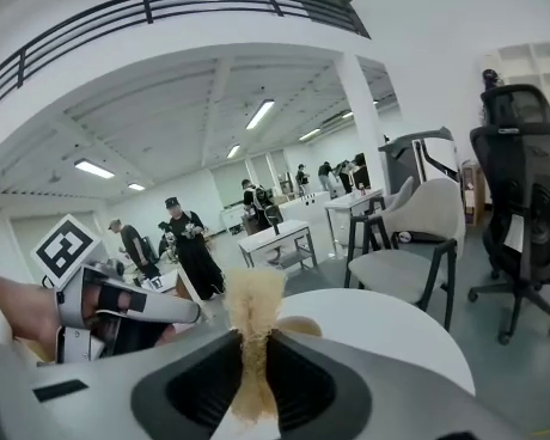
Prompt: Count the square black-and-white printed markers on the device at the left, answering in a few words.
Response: One marker.

Prompt: Is the surface at [315, 128] or the round white table at [395, 337] the nearer one?
Response: round white table at [395, 337]

Prompt: Work out how far the spot at [301, 328] is from the camera's viewpoint. In metres, please. Just the number.
Response: 0.30

Prompt: I'd like to know which is nearer the camera: the spot at [257, 301] or the surface at [172, 145].
Response: spot at [257, 301]

Prompt: depth of the surface at [139, 178]
In metres, please. Just the number.
Response: 4.11

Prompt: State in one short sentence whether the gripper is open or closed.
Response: The gripper is closed around a tan, bristly object.

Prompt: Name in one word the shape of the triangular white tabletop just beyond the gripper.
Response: Round, not triangular.

